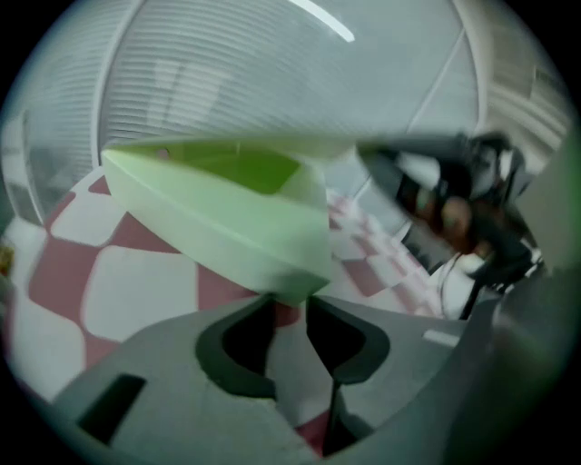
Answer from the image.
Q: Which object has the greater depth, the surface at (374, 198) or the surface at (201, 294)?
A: The surface at (374, 198) is deeper.
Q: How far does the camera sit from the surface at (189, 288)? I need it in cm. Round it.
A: It's roughly 9 centimeters from the lens.
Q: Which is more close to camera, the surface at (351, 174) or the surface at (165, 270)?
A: Pretty sure it's the surface at (165, 270).
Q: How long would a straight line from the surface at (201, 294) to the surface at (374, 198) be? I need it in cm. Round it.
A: About 85 centimeters.
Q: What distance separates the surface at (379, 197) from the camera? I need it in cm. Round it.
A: It's roughly 71 centimeters from the lens.
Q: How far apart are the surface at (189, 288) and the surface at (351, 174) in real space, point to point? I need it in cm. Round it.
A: The distance is about 67 centimeters.
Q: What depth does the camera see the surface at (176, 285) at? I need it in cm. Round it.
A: About 9 centimeters from the camera.
